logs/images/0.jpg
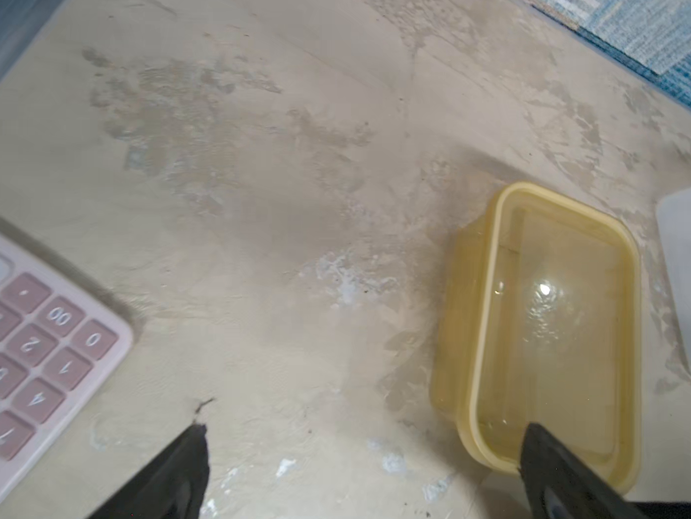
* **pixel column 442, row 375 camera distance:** 0.25 metres.
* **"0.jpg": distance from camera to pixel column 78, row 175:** 0.22 metres.
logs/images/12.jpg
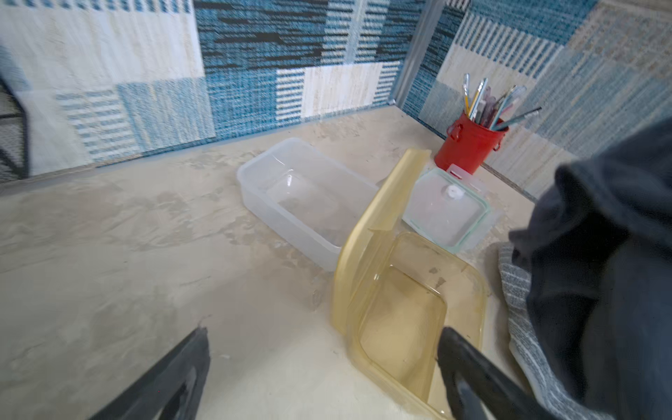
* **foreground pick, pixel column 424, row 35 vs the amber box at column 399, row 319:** The amber box at column 399, row 319.
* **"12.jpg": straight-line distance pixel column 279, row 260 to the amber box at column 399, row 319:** 0.17 metres.
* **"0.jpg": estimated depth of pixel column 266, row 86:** 0.27 metres.
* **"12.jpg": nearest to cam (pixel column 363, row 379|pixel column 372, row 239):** Pixel column 372, row 239.
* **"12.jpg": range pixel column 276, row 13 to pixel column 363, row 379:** 0.53 metres.
